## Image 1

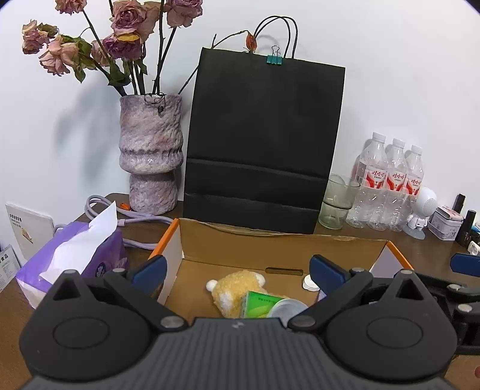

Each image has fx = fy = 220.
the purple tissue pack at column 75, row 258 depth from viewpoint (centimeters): 17.5
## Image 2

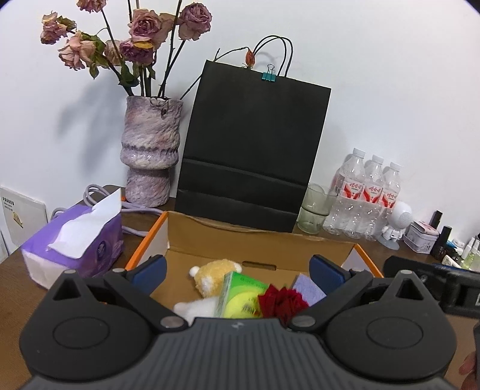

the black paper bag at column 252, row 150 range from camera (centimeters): 42.3
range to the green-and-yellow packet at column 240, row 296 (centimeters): 19.4
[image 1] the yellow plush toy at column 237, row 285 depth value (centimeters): 22.4
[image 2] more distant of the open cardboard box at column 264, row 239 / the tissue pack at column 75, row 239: open cardboard box
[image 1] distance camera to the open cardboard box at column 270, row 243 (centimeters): 30.1
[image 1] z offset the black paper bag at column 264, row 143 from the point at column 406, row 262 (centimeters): 13.0
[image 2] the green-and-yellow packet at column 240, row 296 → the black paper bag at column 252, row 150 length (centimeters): 29.6
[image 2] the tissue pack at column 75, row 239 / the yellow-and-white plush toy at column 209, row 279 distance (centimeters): 16.7
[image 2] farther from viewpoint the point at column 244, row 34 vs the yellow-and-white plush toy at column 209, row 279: point at column 244, row 34
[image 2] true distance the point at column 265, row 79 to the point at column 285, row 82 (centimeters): 3.9
